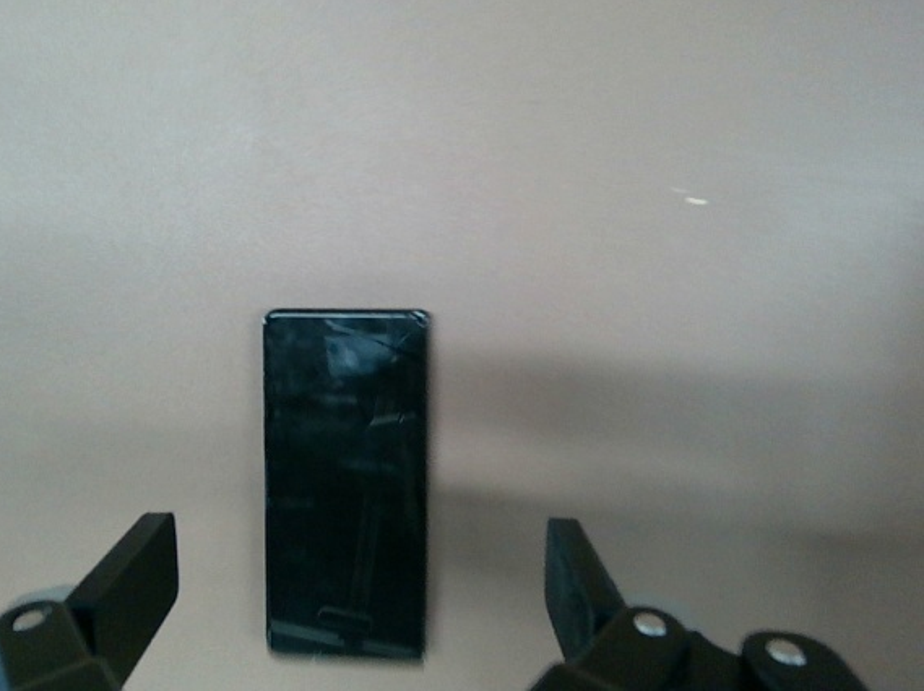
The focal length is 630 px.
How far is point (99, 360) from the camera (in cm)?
28.4
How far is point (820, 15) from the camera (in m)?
0.260
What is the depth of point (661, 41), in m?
0.264
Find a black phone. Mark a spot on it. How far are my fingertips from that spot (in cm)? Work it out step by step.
Where the fingertips would meet: pixel (367, 533), depth ~ 16.4 cm
Black phone: pixel (345, 370), depth ~ 27.1 cm
Ahead = object depth - fingertip depth = 27.1 - 16.4 = 10.7 cm
Right of the fingertips ~ -1.6 cm
Down from the fingertips ~ -3.1 cm
Distance = sqrt(ahead**2 + right**2 + down**2) = sqrt(10.7**2 + (-1.6)**2 + (-3.1)**2) = 11.3 cm
